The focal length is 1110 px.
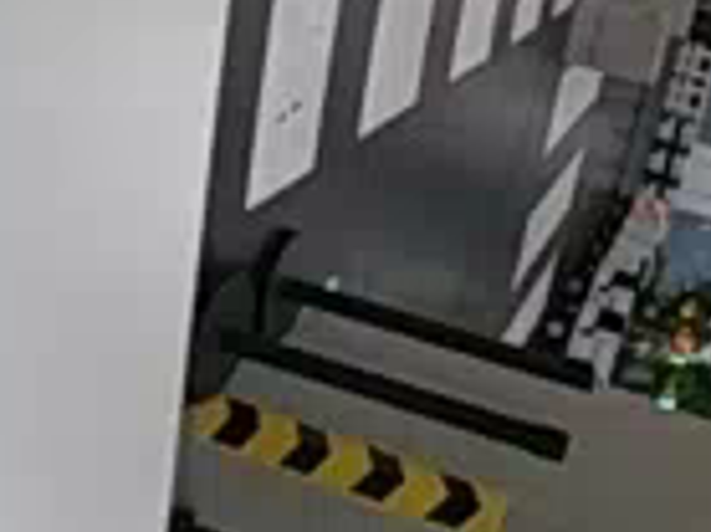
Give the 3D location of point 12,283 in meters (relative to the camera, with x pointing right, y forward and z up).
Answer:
(-0.153, 0.506, -0.008)

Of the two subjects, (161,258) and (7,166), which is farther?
(161,258)

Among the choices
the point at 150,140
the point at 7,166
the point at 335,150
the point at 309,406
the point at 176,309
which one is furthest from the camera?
the point at 335,150

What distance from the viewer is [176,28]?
0.571m

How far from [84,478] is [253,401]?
2.216m

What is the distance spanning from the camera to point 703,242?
1524.5 cm

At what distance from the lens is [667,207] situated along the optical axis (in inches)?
576.51

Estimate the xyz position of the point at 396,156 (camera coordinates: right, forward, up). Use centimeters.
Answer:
(14.5, 380.2, 38.0)

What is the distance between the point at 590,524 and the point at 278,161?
1.170m

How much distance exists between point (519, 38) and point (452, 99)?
40.37 inches

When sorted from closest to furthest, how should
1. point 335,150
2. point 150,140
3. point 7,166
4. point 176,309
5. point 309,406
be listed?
point 7,166, point 150,140, point 176,309, point 309,406, point 335,150

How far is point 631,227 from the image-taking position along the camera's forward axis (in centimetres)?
1209.7

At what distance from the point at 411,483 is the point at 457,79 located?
2069 mm

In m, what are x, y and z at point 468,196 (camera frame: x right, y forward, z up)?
(0.530, 5.161, 0.325)

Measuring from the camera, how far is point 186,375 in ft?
8.650

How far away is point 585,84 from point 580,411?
506.1 centimetres

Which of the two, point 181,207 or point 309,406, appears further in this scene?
point 309,406

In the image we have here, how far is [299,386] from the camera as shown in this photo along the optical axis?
114.19 inches

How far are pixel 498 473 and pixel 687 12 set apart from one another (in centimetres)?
630.7

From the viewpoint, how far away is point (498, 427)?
2483 mm

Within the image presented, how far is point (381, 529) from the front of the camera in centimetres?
272.5

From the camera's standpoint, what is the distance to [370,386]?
2573mm
